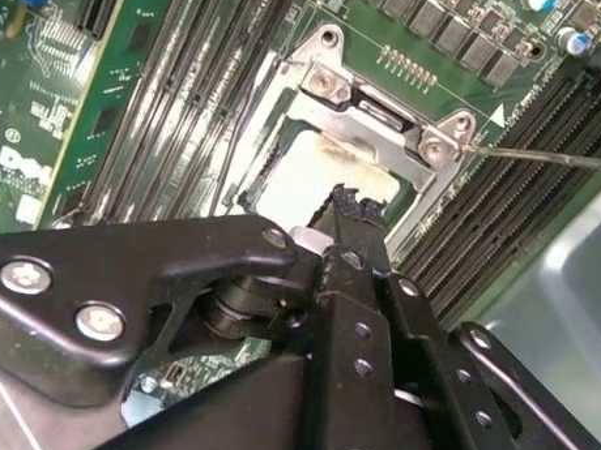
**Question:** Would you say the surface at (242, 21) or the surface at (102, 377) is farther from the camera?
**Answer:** The surface at (242, 21)

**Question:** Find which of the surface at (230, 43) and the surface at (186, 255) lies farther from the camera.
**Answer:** The surface at (230, 43)

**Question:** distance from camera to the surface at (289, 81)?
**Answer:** 17.9 centimeters

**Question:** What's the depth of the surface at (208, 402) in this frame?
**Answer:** 6.9 centimeters

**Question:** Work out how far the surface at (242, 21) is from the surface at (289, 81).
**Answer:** 2.4 centimeters

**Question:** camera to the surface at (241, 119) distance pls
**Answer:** 18.6 centimeters

